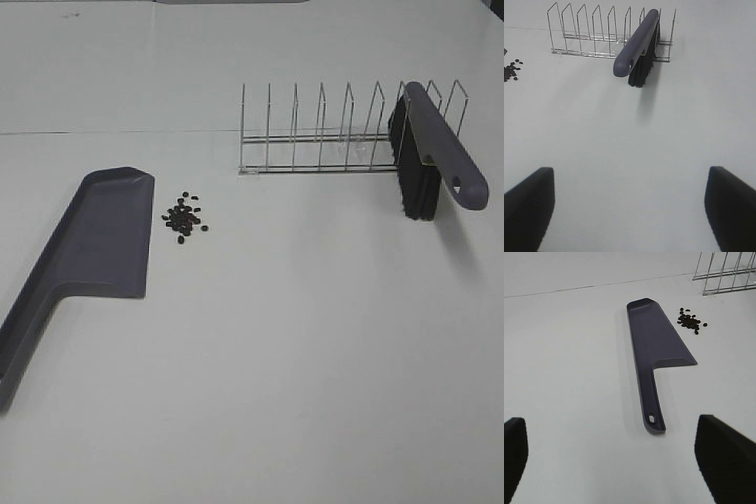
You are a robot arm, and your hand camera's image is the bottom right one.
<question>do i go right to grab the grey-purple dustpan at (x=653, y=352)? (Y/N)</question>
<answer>Y</answer>
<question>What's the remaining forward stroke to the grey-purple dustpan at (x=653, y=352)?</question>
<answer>37.8 centimetres in the pointing direction.</answer>
